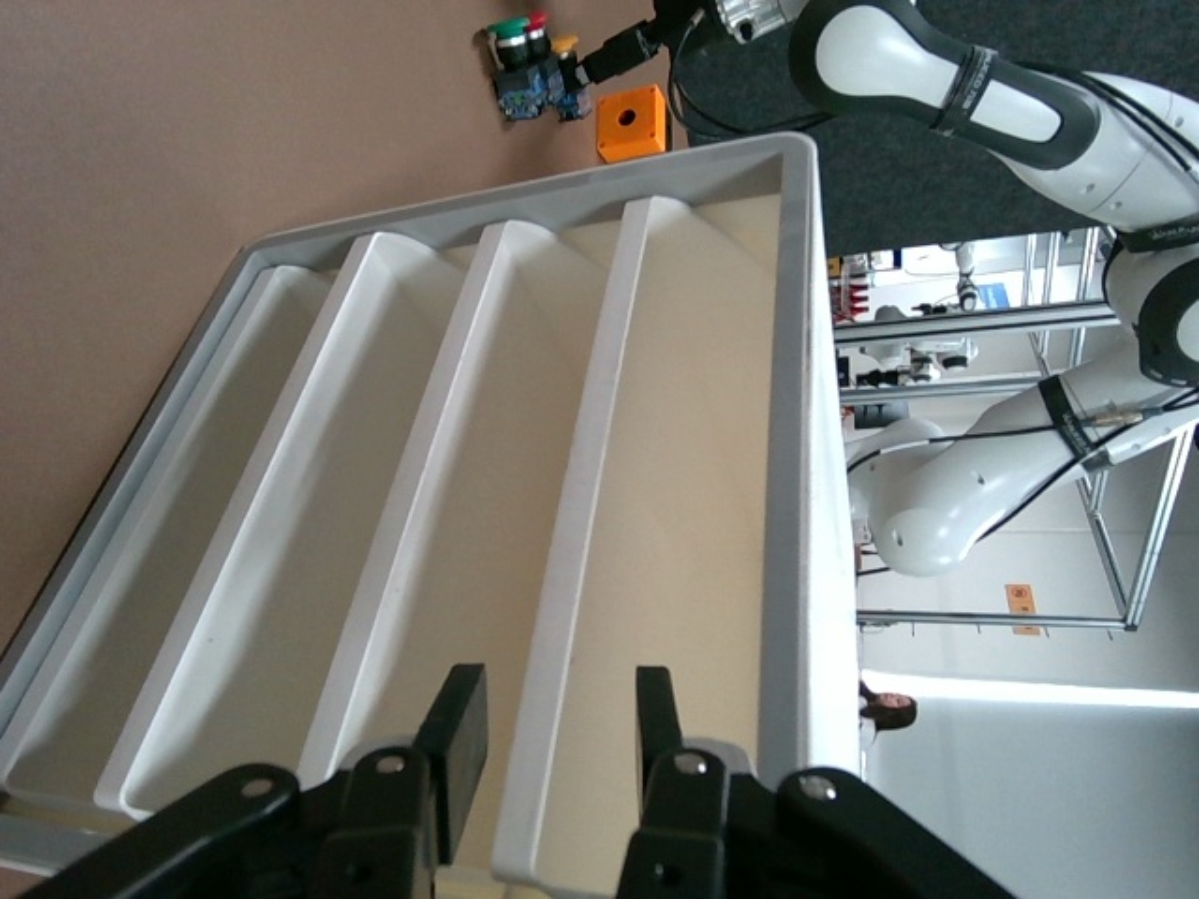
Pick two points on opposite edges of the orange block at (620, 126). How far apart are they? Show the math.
Actual span ≈ 8.5 cm
Opposite edges: (595, 132), (665, 116)
Span in the image = √((665 - 595)² + (132 - 116)²) = 72 px
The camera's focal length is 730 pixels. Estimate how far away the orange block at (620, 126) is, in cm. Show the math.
Depth = focal length × actual span / span in the image = 730 × 8.5 / 72 = 86.2 cm
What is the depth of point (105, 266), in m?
0.310
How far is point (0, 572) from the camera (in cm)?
26.8
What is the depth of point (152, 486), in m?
0.306
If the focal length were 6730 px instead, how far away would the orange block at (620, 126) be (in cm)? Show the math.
Depth = focal length × actual span / span in the image = 6730 × 8.5 / 72 = 794.5 cm
